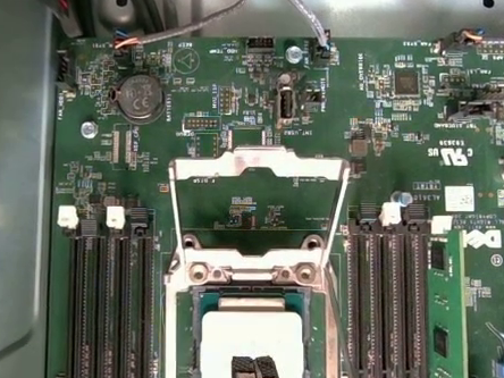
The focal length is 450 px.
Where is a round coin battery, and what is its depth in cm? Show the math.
Position in the image: (141, 98)
Edge pixels: (128, 77), (154, 120)
Apparent size = √((154 − 128)² + (120 − 77)²) = 50 px
Real size ≈ 2.3 cm
Depth = focal length × real size / apparent size = 450 × 2.3 / 50 = 20.7 cm
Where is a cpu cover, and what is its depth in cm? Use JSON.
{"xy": [258, 159], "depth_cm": 14.9}
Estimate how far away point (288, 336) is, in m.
0.190
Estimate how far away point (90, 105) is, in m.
0.209
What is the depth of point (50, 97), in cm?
20.5
